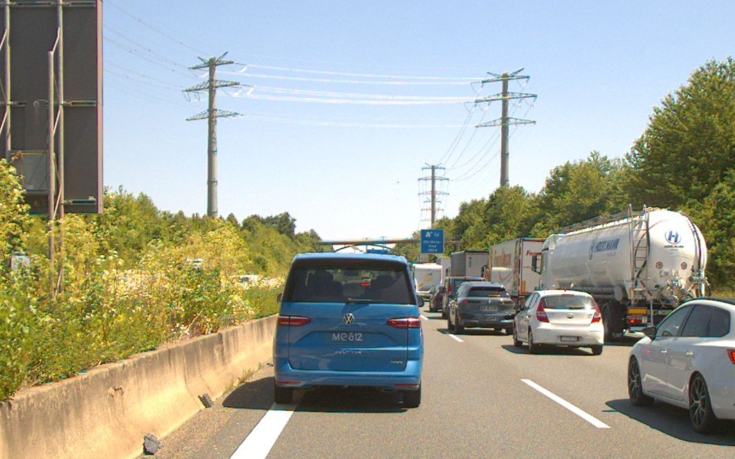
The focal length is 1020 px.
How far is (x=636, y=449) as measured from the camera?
9635 millimetres

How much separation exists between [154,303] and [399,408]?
3.48 metres

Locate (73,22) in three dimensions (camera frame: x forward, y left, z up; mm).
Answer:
(10371, 2947, 1974)

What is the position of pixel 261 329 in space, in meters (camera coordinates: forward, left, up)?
(20.12, 2.09, -1.88)

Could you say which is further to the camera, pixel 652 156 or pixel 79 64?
pixel 652 156

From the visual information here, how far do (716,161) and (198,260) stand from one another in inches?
2094

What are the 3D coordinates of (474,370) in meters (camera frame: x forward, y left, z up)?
(18.90, -1.99, -2.49)

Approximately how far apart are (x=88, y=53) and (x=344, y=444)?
4.51 meters

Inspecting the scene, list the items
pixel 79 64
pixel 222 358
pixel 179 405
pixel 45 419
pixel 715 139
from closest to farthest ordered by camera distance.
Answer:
1. pixel 45 419
2. pixel 79 64
3. pixel 179 405
4. pixel 222 358
5. pixel 715 139

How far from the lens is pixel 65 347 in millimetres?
7601

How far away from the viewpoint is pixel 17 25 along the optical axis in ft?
34.0

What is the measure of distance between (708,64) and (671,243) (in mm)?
44532

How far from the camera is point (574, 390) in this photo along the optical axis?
1522 centimetres

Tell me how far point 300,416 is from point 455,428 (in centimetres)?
191

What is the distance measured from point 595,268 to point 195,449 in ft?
84.5

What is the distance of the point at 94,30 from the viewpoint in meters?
10.4

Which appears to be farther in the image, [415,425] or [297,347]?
[297,347]

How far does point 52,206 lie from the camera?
9.84m

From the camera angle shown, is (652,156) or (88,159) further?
(652,156)

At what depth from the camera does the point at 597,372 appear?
18701mm

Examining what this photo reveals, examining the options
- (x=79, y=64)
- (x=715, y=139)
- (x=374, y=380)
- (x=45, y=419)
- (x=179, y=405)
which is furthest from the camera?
(x=715, y=139)

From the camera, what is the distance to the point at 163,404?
10332mm

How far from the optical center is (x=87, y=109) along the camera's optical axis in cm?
1035
